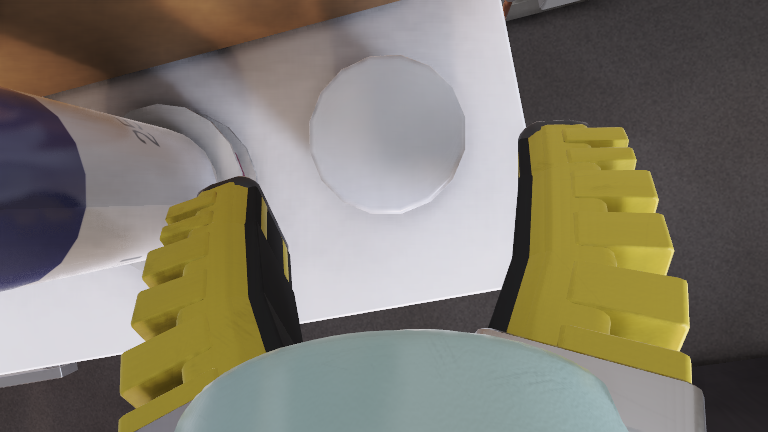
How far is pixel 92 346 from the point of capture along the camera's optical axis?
20.0 centimetres

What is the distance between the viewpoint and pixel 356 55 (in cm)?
17.8

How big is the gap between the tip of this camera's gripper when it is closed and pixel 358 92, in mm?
43

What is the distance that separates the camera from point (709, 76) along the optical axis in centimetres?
91.4

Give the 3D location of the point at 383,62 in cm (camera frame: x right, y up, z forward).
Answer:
(0.0, 4.9, 13.2)

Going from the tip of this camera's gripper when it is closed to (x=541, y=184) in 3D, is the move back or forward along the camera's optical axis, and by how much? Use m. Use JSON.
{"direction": "back", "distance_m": 0.029}

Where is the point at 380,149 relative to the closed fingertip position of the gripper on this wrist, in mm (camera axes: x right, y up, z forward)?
(-4, 20, 15)

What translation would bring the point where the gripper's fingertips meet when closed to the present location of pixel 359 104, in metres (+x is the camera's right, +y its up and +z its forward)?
(-0.010, 0.035, 0.016)

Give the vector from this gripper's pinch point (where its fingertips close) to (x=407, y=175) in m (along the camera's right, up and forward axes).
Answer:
(0.005, 0.012, 0.015)

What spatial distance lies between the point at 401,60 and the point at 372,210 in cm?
4.9

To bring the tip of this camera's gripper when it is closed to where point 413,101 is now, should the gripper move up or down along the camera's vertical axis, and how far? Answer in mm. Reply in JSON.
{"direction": "up", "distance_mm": 35}

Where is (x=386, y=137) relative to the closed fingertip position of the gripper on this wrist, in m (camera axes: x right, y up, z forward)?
(-0.002, 0.024, 0.015)

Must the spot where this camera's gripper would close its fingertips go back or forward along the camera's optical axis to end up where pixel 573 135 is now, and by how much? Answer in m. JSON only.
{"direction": "back", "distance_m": 0.020}

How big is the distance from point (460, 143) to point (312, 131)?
4.8 centimetres

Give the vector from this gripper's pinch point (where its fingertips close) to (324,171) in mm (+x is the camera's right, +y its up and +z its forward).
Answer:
(-22, 14, 18)

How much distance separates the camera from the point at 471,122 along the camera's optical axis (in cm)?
17.4

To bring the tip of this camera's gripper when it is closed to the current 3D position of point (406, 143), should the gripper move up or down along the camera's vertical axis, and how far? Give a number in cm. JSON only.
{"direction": "up", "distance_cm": 2.2}

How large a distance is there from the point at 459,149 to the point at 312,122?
1.91 inches

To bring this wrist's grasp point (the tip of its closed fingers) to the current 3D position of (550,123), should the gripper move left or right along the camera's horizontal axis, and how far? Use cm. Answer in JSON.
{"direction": "right", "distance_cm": 4.0}

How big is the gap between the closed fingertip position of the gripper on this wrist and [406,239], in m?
0.062
